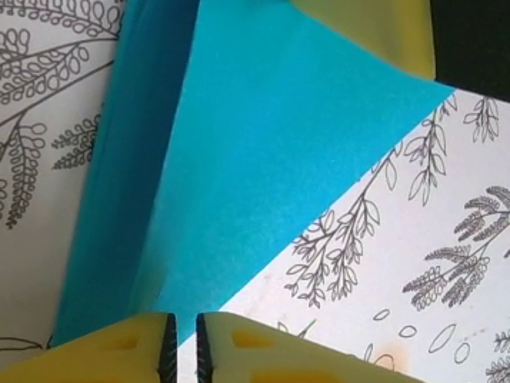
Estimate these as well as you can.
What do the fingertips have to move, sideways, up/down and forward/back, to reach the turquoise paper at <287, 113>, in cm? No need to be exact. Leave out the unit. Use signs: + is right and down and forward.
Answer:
(2, -3, 3)
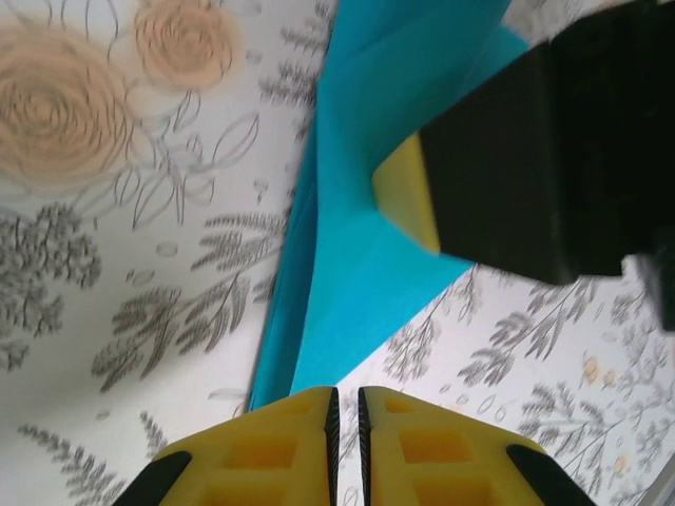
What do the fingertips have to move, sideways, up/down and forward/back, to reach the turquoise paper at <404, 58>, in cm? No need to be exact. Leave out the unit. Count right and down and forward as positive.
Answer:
(2, -7, 10)
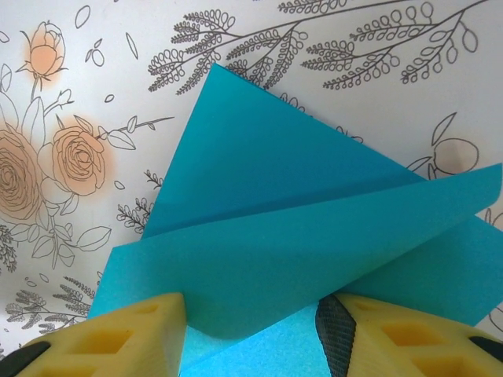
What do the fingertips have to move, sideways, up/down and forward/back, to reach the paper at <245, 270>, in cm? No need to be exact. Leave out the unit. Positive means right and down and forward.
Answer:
(0, -2, -1)
